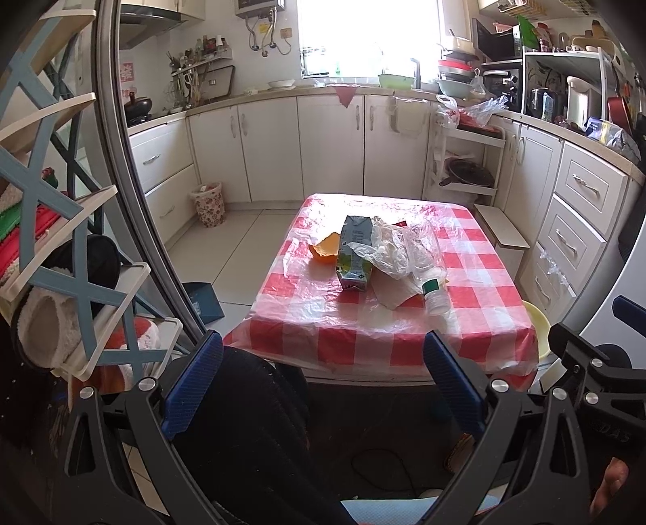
Of the floral waste bin near (209, 204) and the grey-green drink carton near (351, 256), the one in front from the camera's view is the grey-green drink carton.
Along the camera's viewing axis, the red-checked cloth near (464, 306) is 37 cm out.
Between the orange peel near (325, 249) and pixel (481, 290), the one closer to the camera is pixel (481, 290).
